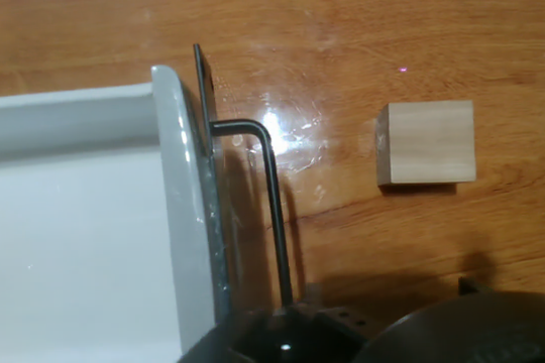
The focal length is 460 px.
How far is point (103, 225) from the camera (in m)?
0.265
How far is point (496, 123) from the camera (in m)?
0.386
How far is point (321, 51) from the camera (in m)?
0.382
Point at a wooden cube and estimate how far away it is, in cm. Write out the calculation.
Location: (424, 129)
Edges: (377, 144), (474, 141)
Size in pixels = sqrt((474 - 377)^2 + (144 - 141)^2) = 97 px
Physical size: about 7.0 cm
Distance from the camera = focal length * physical size / size in pixels = 460 * 7.0 / 97 = 33.2 cm
